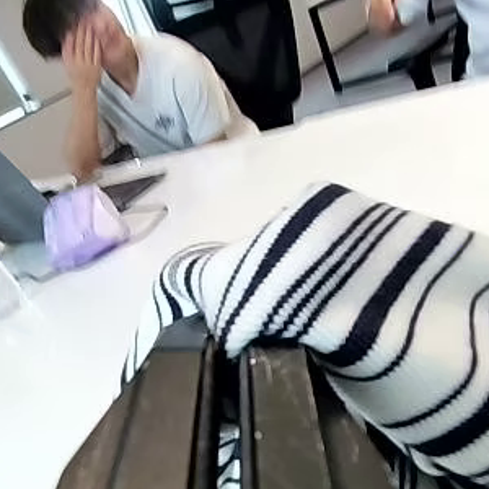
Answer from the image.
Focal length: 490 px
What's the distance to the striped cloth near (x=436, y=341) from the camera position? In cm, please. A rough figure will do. I'd estimate 9 cm.
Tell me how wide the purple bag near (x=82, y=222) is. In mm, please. About 122 mm.
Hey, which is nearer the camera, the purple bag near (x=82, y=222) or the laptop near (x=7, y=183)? It looks like the purple bag is nearer.
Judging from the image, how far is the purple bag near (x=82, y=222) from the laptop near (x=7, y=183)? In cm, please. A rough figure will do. Somewhere around 21 cm.
